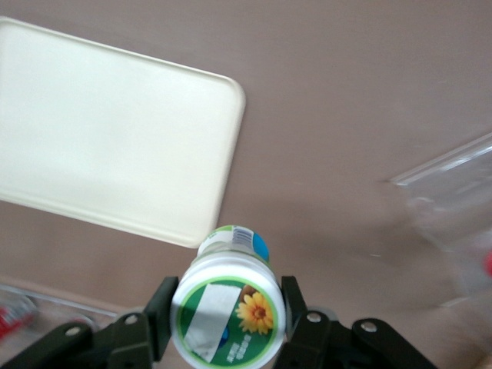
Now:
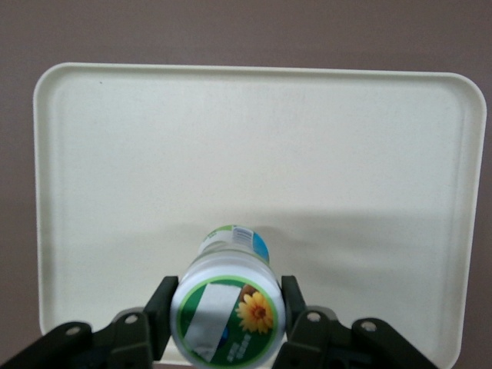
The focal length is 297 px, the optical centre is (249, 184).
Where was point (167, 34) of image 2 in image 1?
[71, 14]
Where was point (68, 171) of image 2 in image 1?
[0, 85]
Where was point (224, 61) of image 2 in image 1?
[103, 40]
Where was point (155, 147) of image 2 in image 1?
[56, 83]
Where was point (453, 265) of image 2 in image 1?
[218, 189]
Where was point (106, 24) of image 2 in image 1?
out of view
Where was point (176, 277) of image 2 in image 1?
on the gripper
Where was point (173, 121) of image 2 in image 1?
[68, 70]
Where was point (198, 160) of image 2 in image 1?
[81, 96]
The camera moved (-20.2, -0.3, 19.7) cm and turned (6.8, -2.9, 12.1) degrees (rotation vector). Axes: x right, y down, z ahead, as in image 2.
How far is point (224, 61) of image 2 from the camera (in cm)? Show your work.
Match in image 1: (103, 40)
Lens distortion: small
Without the rotation = (103, 40) rotated by (-6.8, 2.9, -12.1) degrees = (105, 113)
Parallax in x = 105 - 224 = -119 px
Pixels from centre = 105 - 249 = -144 px
Depth = (focal length × move right - pixels from centre × move ahead) / parallax = (297 × (-20.2) - (-144) × 19.7) / (-119) = (-5999.4 - (-2836.8)) / (-119) = -3162.6 / (-119) = 26.6 cm
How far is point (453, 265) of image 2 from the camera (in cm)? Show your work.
Match in image 1: (218, 189)
Lens distortion: small
Without the rotation = (218, 189) rotated by (-6.8, 2.9, -12.1) degrees = (238, 229)
Parallax in x = 238 - 453 = -215 px
Pixels from centre = 238 - 249 = -11 px
Depth = (focal length × move right - pixels from centre × move ahead) / parallax = (297 × (-20.2) - (-11) × 19.7) / (-215) = (-5999.4 - (-216.7)) / (-215) = -5782.7 / (-215) = 26.9 cm
